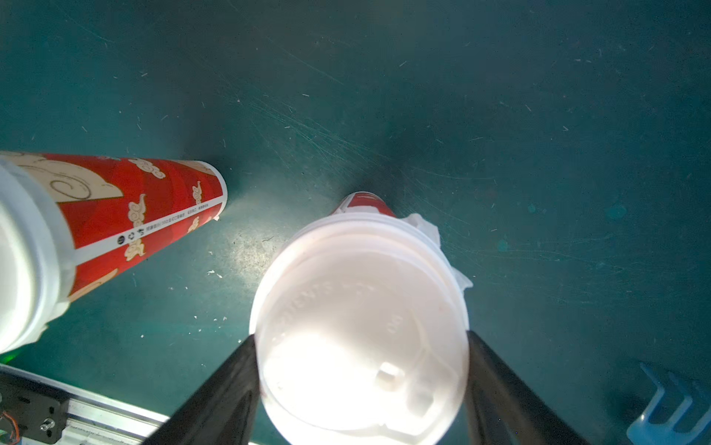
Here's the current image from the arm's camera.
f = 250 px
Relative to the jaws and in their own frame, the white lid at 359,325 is 1 millimetre to the right, 21 millimetres up and 6 millimetres back.
